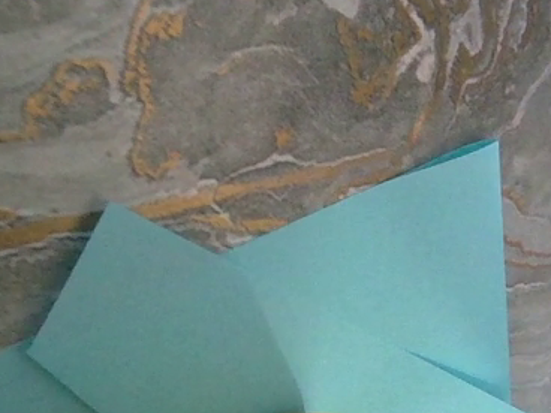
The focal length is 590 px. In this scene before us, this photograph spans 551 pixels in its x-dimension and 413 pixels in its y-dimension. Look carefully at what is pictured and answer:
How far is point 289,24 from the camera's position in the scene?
0.248 ft

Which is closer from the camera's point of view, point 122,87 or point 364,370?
point 122,87

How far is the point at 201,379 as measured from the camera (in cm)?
7.5

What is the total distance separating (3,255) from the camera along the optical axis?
0.062m

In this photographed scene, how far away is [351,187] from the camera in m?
0.087

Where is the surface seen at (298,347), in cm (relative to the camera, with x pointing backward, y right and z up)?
(-8.4, 0.3, -2.0)

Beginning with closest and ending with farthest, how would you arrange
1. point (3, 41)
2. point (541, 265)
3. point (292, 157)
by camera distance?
point (3, 41), point (292, 157), point (541, 265)

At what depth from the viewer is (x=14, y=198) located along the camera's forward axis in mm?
61

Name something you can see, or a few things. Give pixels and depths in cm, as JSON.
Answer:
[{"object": "worktop", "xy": [33, 20], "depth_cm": 5.9}, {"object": "paper plane", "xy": [258, 319], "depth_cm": 7.9}]

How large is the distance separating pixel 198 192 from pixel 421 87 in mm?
41

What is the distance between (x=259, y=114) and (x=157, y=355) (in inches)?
1.28

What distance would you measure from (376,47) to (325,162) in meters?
0.018

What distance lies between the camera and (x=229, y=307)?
76 mm

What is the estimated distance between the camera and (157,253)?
0.069m

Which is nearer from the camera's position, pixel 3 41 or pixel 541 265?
pixel 3 41

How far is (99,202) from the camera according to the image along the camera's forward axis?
0.217 ft

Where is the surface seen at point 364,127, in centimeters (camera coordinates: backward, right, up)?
(-8.6, 1.3, 1.1)
